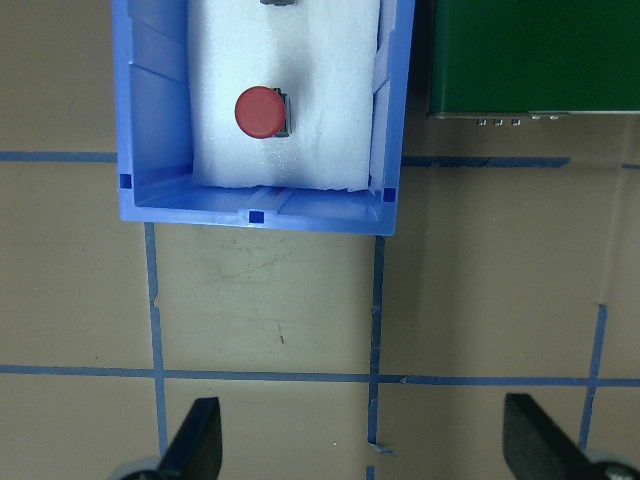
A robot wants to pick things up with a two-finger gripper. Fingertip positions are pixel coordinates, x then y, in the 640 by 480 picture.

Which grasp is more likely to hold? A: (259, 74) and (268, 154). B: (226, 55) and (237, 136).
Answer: A

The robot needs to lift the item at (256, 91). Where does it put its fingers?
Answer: [[256, 150], [275, 76]]

